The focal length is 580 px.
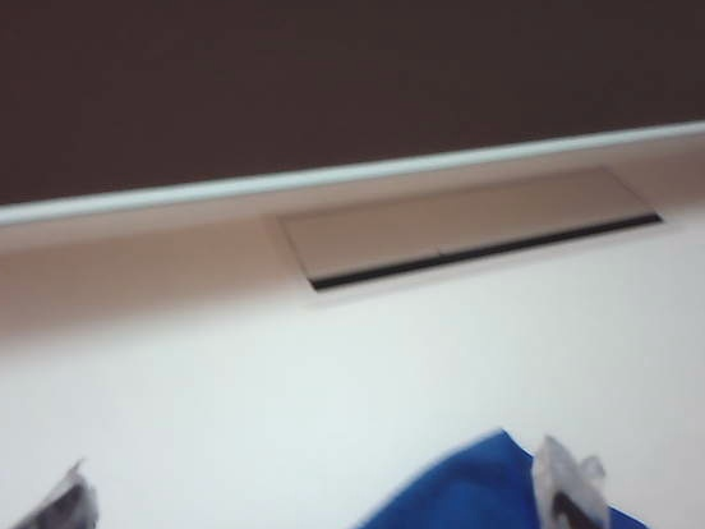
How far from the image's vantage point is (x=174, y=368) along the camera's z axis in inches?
14.94

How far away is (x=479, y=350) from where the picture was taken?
41.6 centimetres

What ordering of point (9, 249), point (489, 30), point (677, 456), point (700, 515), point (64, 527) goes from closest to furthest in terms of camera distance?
point (64, 527)
point (700, 515)
point (677, 456)
point (9, 249)
point (489, 30)

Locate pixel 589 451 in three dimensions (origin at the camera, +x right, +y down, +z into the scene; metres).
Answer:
(0.151, 0.119, 0.364)

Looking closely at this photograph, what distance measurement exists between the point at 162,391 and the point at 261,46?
262 millimetres

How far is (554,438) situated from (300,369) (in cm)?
17.1

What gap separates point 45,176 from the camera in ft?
1.486

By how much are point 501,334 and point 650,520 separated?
0.497 ft

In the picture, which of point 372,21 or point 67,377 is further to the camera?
point 372,21

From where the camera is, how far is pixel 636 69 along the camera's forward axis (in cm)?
61.3

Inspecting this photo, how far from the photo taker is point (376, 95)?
1.682 ft

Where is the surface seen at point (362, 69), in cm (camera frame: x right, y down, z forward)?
(0.8, -16.3, 49.0)

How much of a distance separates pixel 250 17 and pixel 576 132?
0.390 metres

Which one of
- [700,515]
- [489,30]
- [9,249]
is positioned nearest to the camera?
[700,515]

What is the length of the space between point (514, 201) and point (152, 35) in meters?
0.345

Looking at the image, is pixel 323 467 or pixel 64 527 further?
pixel 323 467

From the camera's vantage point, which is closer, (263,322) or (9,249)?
(263,322)

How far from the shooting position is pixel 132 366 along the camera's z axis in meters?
0.377

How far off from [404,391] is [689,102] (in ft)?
1.794

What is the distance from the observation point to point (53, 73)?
1.327 ft

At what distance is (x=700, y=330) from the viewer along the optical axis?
45.5cm

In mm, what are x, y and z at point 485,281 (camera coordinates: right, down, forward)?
(109, 14, 471)

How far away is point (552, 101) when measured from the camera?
0.598 m
